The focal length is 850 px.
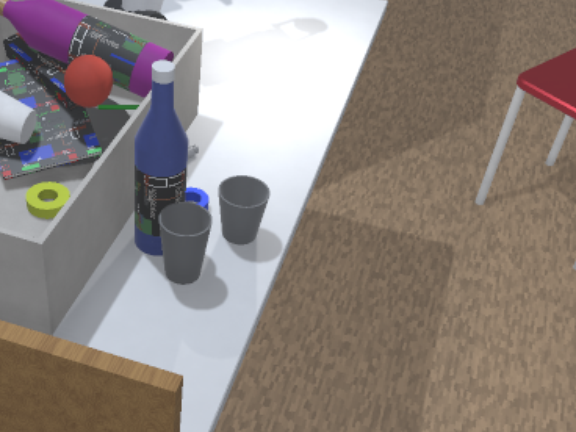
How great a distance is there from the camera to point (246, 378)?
2190 mm

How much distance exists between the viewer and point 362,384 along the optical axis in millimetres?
2227

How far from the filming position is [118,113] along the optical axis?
1.523 meters

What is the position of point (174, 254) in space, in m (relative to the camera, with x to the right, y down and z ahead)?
(-0.161, 0.054, 1.197)

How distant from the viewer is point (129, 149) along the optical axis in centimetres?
126.0

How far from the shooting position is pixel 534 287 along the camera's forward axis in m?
2.606

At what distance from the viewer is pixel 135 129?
49.82 inches

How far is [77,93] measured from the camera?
1353 mm

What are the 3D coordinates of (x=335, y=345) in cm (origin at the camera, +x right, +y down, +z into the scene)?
(12.8, 35.2, 232.1)

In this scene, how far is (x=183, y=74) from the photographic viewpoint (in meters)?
1.440

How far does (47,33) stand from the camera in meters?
1.409

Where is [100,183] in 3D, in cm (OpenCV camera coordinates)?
(-26.2, -4.6, 117.8)
